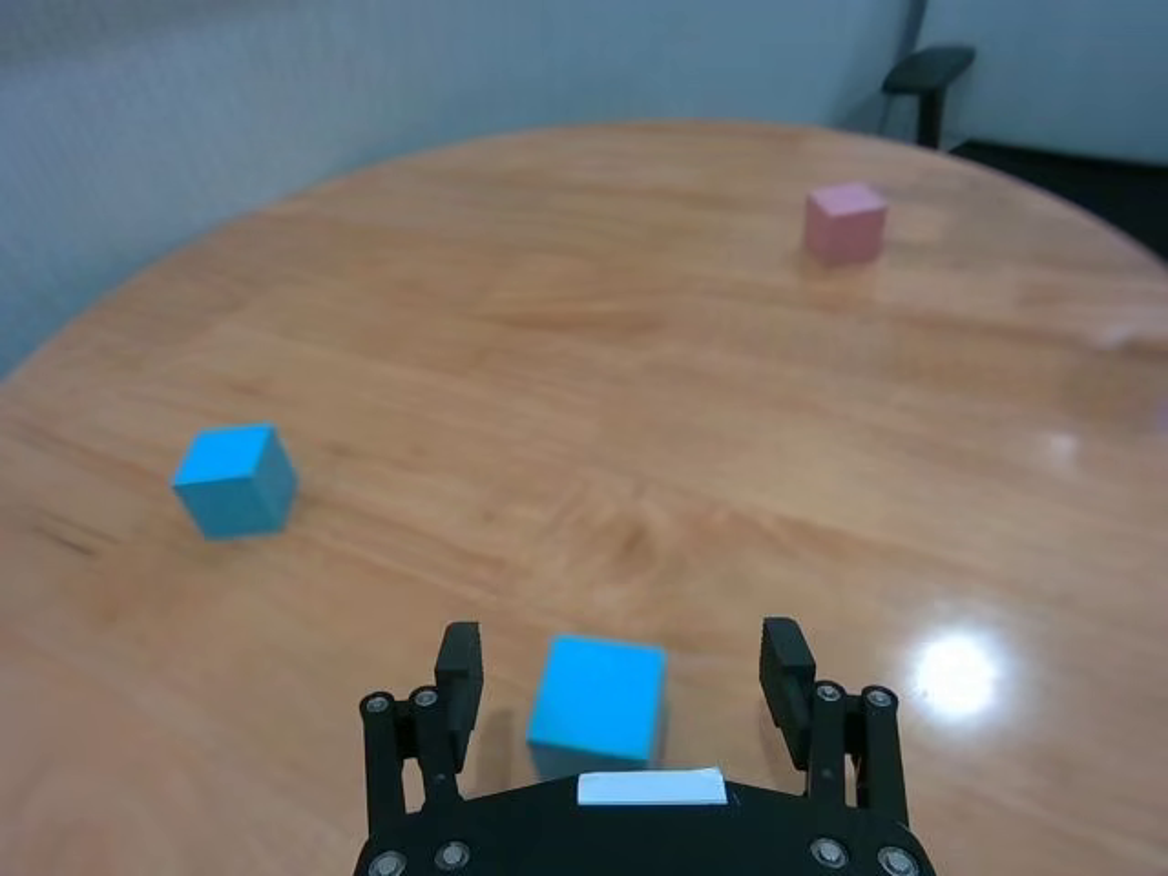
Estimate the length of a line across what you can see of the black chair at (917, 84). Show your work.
Actual span ≈ 9.2 cm
Edges: (888, 73), (946, 96)
Span in pixels = √((946 − 888)² + (96 − 73)²) = 62 px
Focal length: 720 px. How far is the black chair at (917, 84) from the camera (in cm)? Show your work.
Depth = focal length × actual span / span in pixels = 720 × 9.2 / 62 = 106.8 cm
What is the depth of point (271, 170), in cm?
52.5
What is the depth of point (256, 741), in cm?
21.0
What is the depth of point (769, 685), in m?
0.166
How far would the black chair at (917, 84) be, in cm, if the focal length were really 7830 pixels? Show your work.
Depth = focal length × actual span / span in pixels = 7830 × 9.2 / 62 = 1161.9 cm
